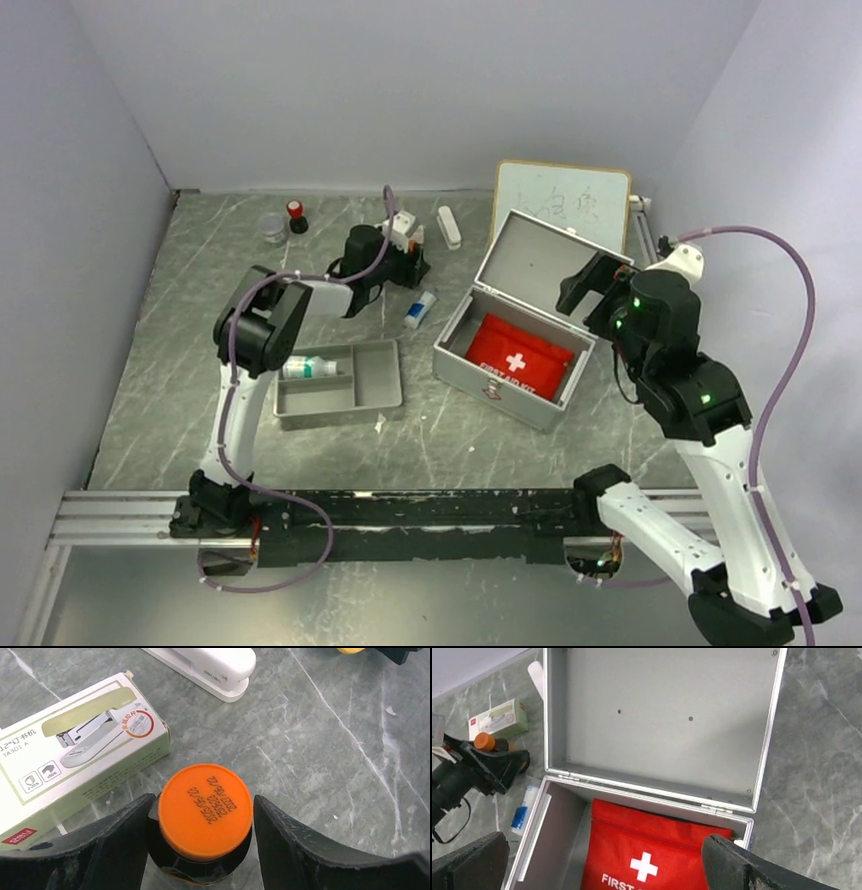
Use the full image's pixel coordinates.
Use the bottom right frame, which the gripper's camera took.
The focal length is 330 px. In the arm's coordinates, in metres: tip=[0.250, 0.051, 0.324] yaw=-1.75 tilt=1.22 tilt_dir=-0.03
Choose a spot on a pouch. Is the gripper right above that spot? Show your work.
Pouch: pixel (654, 864)
Where the gripper would land: (709, 881)
Offset right in the picture ≈ -0.057 m
Offset up in the picture ≈ 0.019 m
Picture right, in the arm's axes = (cos(yaw), sin(yaw)) = (cos(-1.75), sin(-1.75)) = (-0.178, -0.984)
Picture up, in the arm's axes = (-sin(yaw), cos(yaw)) = (0.984, -0.178)
Move = offset right * picture right + offset up * picture up = -0.057 * (-0.178, -0.984) + 0.019 * (0.984, -0.178) = (0.029, 0.053) m
Target = tip + move = (0.250, 0.051) + (0.029, 0.053) = (0.279, 0.104) m
Length of the move = sqrt(0.029^2 + 0.053^2) = 0.060 m
Lined up (within 0.02 m)? 0.060 >= 0.02, so no
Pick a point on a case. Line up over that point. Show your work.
Case: pixel (540, 854)
Where the gripper would land: (709, 881)
Offset right in the picture ≈ -0.199 m
Offset up in the picture ≈ 0.033 m
Picture right, in the arm's axes = (cos(yaw), sin(yaw)) = (cos(-1.75), sin(-1.75)) = (-0.178, -0.984)
Picture up, in the arm's axes = (-sin(yaw), cos(yaw)) = (0.984, -0.178)
Move = offset right * picture right + offset up * picture up = -0.199 * (-0.178, -0.984) + 0.033 * (0.984, -0.178) = (0.068, 0.190) m
Target = tip + move = (0.250, 0.051) + (0.068, 0.190) = (0.318, 0.241) m
Length of the move = sqrt(0.068^2 + 0.190^2) = 0.202 m
Lined up before moving (within 0.02 m)? 0.202 >= 0.02, so no
